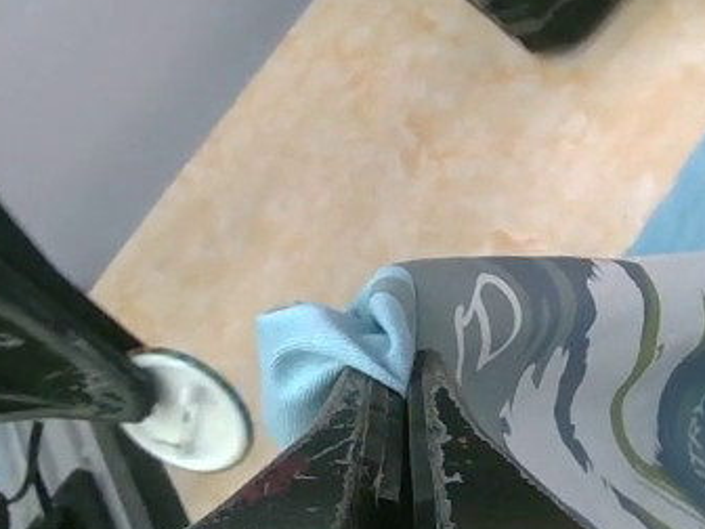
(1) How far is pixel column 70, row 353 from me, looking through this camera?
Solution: 9 in.
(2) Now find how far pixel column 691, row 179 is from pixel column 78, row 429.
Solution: 18 in.
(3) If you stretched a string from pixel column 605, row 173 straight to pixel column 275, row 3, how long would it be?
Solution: 15 in.
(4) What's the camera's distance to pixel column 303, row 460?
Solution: 4 in.
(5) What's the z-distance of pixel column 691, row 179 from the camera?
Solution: 16 in.
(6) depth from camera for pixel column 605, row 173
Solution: 18 in.
